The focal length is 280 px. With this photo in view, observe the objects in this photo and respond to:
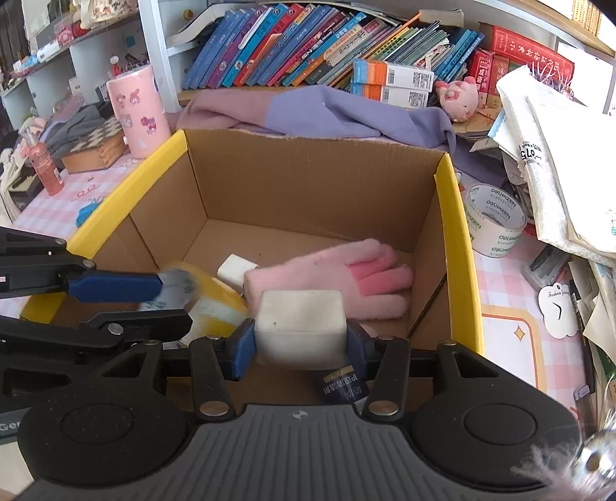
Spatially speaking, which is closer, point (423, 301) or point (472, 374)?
point (472, 374)

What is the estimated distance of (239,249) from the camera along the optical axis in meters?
0.29

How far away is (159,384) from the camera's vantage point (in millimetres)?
68

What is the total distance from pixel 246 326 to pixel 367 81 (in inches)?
18.78

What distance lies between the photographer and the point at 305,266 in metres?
0.24

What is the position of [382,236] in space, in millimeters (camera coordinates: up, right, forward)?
(20, 82, 268)

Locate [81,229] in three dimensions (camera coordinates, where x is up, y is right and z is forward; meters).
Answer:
(0.018, -0.146, 0.154)

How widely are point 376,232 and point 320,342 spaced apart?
0.17 meters

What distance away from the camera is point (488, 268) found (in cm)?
26.3

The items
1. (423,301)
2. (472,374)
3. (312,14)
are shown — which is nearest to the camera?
(472,374)

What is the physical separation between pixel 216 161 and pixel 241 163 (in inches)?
1.06

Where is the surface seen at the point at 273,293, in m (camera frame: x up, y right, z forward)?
(-0.019, -0.012, 0.147)

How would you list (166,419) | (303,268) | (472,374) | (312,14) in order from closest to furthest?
1. (166,419)
2. (472,374)
3. (303,268)
4. (312,14)

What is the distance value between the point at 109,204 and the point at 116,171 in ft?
1.13

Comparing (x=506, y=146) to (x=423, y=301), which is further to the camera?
(x=506, y=146)

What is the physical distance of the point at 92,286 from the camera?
122 mm

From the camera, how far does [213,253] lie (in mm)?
293

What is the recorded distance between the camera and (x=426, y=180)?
21.1 cm

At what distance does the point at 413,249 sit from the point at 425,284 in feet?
0.24

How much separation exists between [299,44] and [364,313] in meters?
0.53

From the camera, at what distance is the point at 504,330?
21.4 centimetres

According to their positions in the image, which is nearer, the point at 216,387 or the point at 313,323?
the point at 216,387

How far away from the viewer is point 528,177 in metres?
0.24
